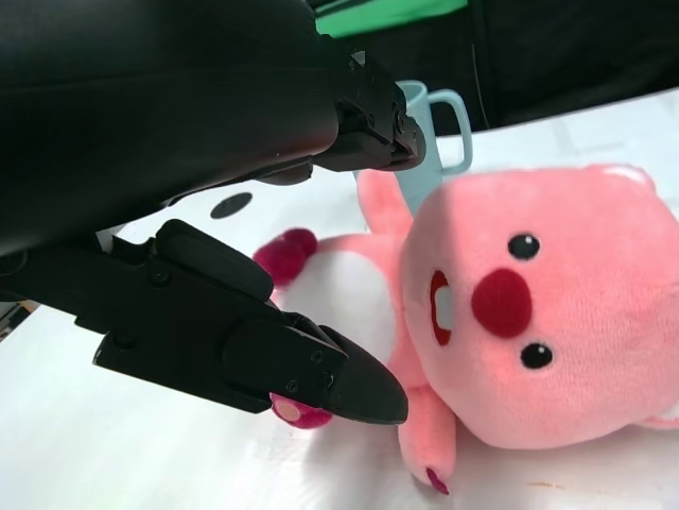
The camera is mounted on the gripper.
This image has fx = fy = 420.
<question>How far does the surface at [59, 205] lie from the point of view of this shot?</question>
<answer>about 58 mm</answer>
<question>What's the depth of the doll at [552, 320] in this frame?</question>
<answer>about 142 mm</answer>
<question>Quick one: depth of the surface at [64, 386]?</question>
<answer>about 336 mm</answer>
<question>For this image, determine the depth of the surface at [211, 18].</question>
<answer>about 66 mm</answer>
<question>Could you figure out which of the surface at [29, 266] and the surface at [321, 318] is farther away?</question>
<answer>the surface at [321, 318]</answer>
